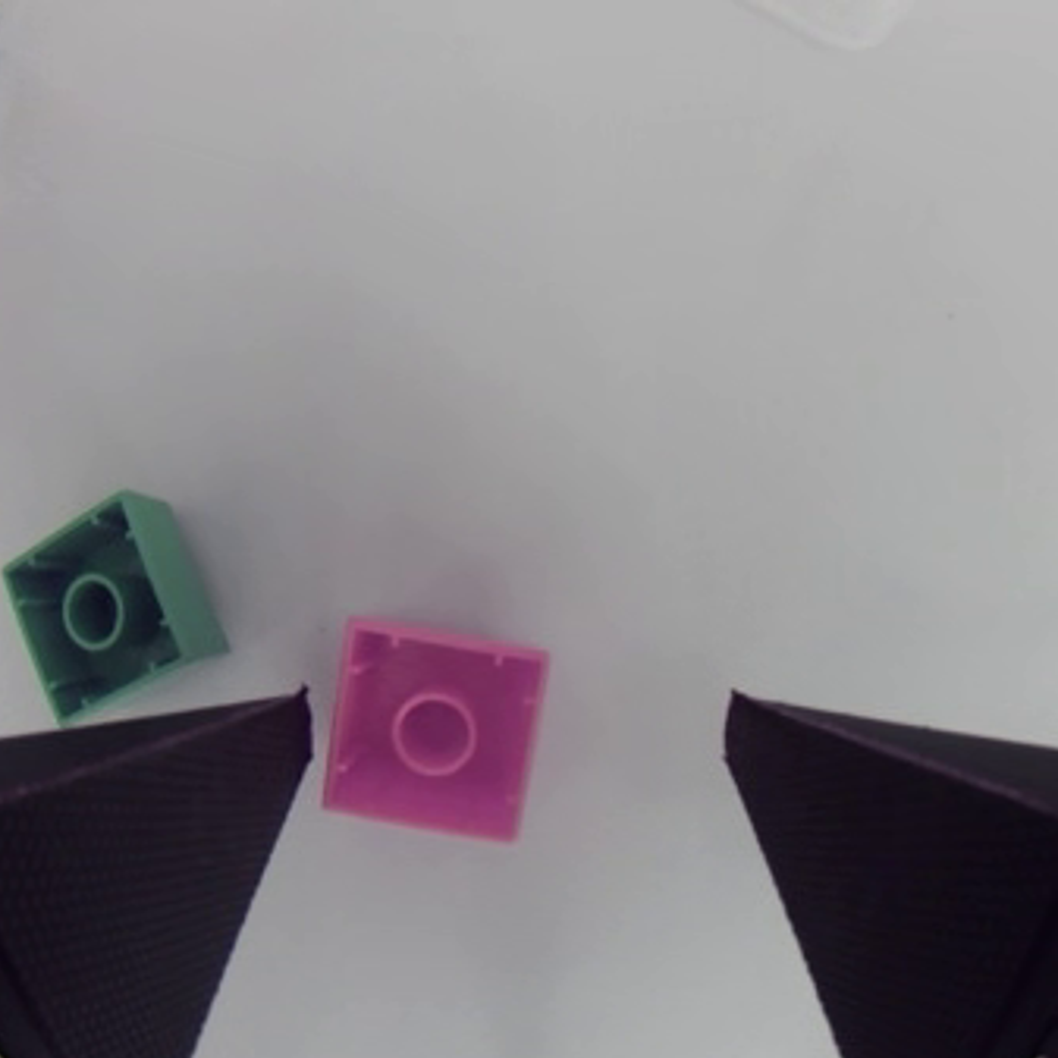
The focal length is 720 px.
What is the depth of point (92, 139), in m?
0.134
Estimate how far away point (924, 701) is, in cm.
13.0
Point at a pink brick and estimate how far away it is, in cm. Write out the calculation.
Location: (441, 689)
Edges: (338, 713), (530, 746)
Apparent size = √((530 − 338)² + (746 − 713)²) = 195 px
True size ≈ 3.1 cm
Distance from the camera = focal length × true size ÷ apparent size = 720 × 3.1 ÷ 195 = 11.4 cm
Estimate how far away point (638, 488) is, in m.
0.131
